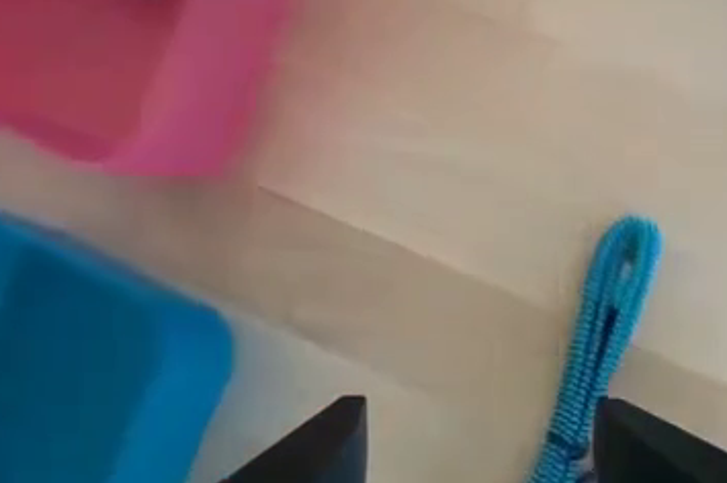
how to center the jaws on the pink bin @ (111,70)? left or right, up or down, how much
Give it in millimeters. Go 143 mm left and 54 mm up.
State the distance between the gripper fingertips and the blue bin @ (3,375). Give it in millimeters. It measures 262 mm.
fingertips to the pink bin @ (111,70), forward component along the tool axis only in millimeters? Close to 200 mm.
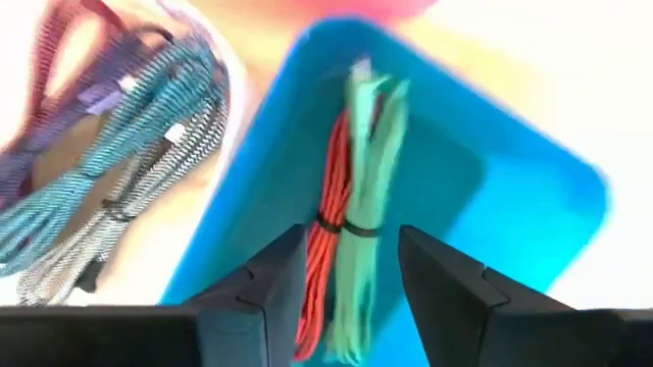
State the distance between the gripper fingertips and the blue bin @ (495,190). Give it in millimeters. It measures 111 mm.
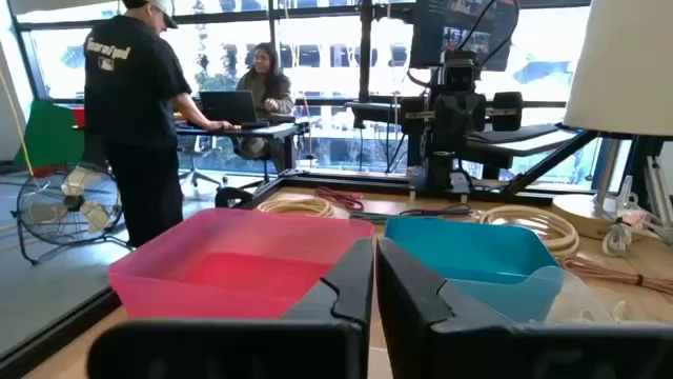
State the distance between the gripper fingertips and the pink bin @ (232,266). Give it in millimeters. It measures 401 mm.
